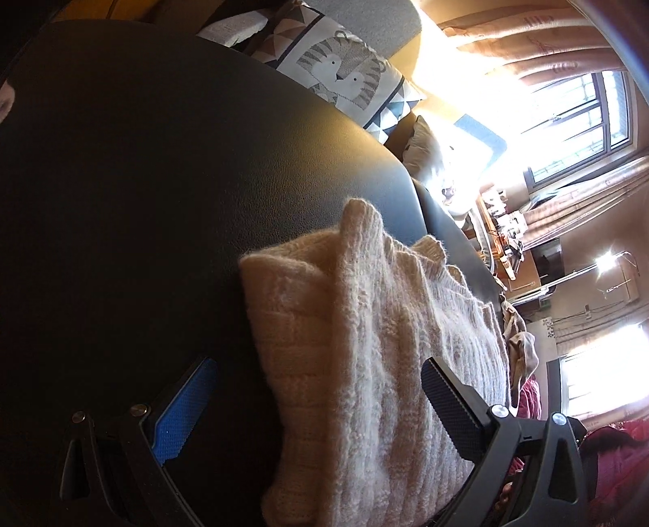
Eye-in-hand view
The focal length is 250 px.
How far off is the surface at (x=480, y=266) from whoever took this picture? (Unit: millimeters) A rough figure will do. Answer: 579 millimeters.
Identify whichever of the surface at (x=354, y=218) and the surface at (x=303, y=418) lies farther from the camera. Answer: The surface at (x=354, y=218).
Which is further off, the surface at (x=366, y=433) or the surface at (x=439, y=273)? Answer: The surface at (x=439, y=273).
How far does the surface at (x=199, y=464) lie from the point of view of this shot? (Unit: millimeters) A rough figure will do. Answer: 86 millimeters.
